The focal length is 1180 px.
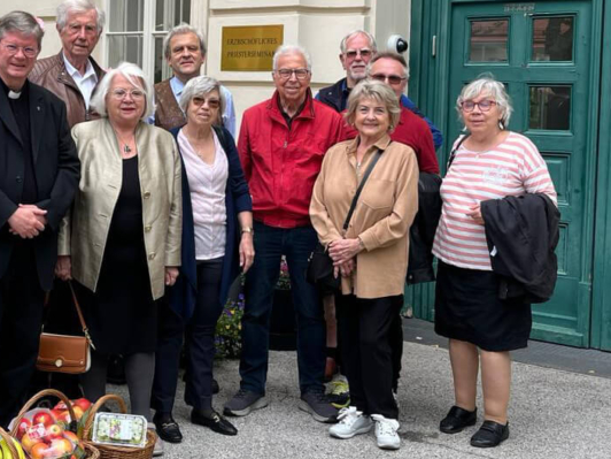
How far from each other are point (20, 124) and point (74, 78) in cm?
87

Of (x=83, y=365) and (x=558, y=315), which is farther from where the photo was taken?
(x=558, y=315)

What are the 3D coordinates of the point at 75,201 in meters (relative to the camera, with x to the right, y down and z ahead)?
(-1.01, -0.12, 5.12)

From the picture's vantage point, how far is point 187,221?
535 cm

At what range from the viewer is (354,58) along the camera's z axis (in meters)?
6.45

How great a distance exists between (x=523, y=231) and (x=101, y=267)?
1865 mm

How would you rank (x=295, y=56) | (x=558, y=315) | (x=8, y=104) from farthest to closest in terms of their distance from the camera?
1. (x=558, y=315)
2. (x=295, y=56)
3. (x=8, y=104)

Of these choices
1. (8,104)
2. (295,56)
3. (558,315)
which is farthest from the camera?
(558,315)

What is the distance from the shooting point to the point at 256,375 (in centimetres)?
604

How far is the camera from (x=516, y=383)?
6.82 m

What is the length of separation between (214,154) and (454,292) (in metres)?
1.30

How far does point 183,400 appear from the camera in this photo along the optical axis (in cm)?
618

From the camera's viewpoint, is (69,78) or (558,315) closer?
(69,78)

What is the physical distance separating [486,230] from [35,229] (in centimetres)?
202

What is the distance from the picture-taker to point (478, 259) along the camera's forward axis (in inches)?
217

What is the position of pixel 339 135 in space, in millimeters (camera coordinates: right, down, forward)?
(166, -469, 5935)

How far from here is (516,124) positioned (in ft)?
25.3

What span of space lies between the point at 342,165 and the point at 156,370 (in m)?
1.31

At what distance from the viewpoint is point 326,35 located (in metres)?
7.95

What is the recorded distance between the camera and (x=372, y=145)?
5580mm

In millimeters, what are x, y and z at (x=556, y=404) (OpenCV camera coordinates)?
(1320, 925, 6418)

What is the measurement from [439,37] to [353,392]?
9.99ft
